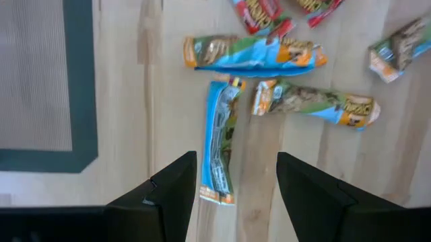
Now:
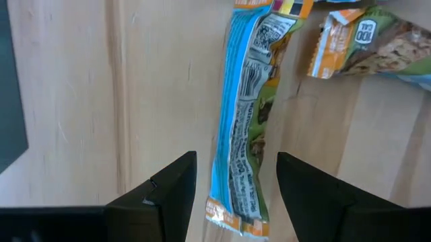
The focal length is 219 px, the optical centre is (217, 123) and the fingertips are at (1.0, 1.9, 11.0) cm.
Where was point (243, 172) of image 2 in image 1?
[217, 166]
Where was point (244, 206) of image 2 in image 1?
[219, 185]
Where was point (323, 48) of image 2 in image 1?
[258, 100]
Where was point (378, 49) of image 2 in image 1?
[284, 101]
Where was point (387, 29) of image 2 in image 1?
[288, 91]
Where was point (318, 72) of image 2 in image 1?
[257, 112]
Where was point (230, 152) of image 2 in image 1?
[210, 155]
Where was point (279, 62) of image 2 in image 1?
[235, 108]
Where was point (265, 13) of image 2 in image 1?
[225, 86]
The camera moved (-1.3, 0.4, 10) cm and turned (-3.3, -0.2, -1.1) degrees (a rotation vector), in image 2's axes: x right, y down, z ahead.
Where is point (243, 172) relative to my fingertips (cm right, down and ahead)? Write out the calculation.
In image 1: (217, 166)
Lens distortion: small
Corrected for the turn = (217, 166) rotated by (3.3, 0.2, 1.1) degrees = (217, 153)
Parallax in x = 217 - 243 = -26 px
Pixels from centre = 217 - 217 = 0 px
Depth = (focal length * move right - pixels from centre * move ahead) / parallax = (219 * (-1.3) - 0 * 10) / (-26) = (-284.7 - 0) / (-26) = -284.7 / (-26) = 10.9 cm
Right of the camera = (x - centre x) * depth / focal length = (243 - 217) * 10.9 / 219 = 1.3 cm
Down from the camera = (y - centre y) * depth / focal length = (172 - 123) * 10.9 / 219 = 2.4 cm
From the fingertips = (right, down, depth) - fingertips = (1.3, 2.4, 10.9) - (1.0, 1.9, 11.0) = (0.3, 0.5, -0.1) cm
Is that point where the fingertips would close? yes
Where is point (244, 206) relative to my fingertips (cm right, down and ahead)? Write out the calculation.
In image 1: (219, 185)
Lens distortion: small
Corrected for the turn = (219, 185) rotated by (3.3, 0.2, 1.1) degrees = (219, 172)
Parallax in y = 172 - 206 = -34 px
Pixels from centre = 172 - 123 = 49 px
Depth = (focal length * move down - pixels from centre * move ahead) / parallax = (219 * 0.4 - 49 * 10) / (-34) = (87.6 - 490) / (-34) = -402.4 / (-34) = 11.8 cm
Right of the camera = (x - centre x) * depth / focal length = (244 - 217) * 11.8 / 219 = 1.5 cm
Down from the camera = (y - centre y) * depth / focal length = (206 - 123) * 11.8 / 219 = 4.5 cm
From the fingertips = (right, down, depth) - fingertips = (1.5, 4.5, 11.8) - (1.0, 1.9, 11.0) = (0.5, 2.6, 0.8) cm
Is that point where the fingertips would close? no
